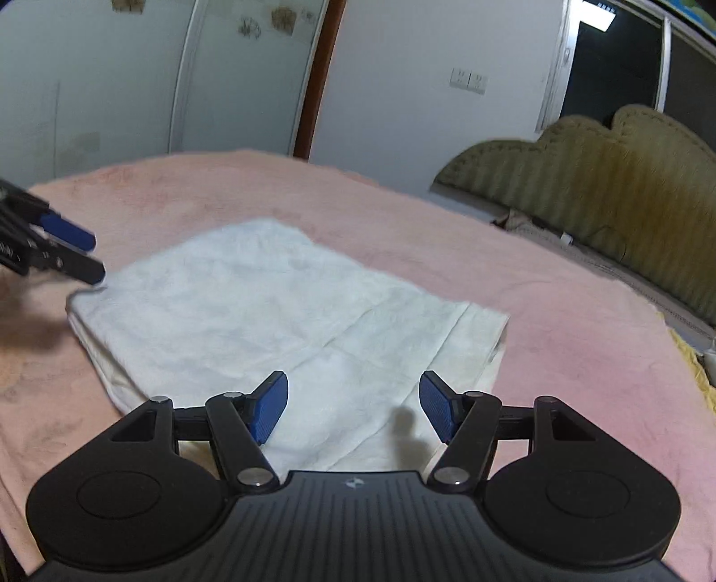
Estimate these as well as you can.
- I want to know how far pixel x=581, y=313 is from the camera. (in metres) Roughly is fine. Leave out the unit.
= 0.44
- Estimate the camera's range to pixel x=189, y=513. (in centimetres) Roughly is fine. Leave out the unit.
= 4
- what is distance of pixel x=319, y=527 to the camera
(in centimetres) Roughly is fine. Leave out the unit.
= 5
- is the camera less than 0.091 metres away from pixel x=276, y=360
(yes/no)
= no
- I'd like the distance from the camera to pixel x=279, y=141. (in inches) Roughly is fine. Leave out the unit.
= 62
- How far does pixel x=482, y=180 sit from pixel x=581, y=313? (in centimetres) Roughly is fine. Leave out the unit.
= 110
